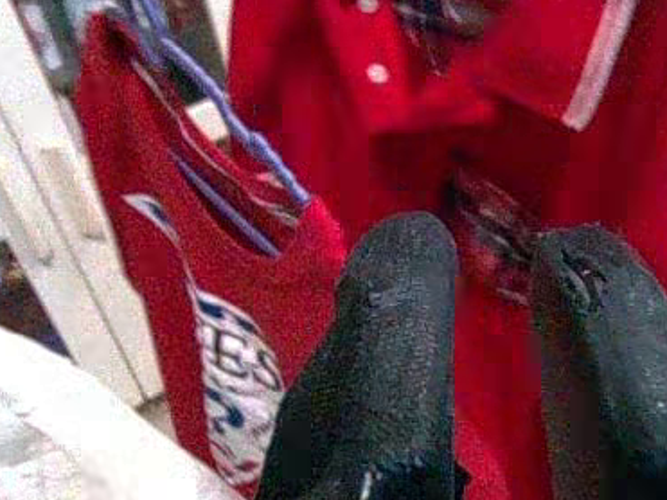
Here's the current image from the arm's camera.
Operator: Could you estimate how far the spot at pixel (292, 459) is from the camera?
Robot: Around 6.6 cm.
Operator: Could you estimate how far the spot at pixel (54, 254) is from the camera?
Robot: Around 106.7 cm.
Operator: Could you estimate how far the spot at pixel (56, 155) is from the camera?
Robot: Around 100.7 cm.
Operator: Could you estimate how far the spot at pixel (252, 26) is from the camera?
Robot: Around 44.3 cm.
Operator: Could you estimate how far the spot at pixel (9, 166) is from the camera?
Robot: Around 99.0 cm.
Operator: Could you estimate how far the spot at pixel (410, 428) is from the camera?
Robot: Around 6.2 cm.
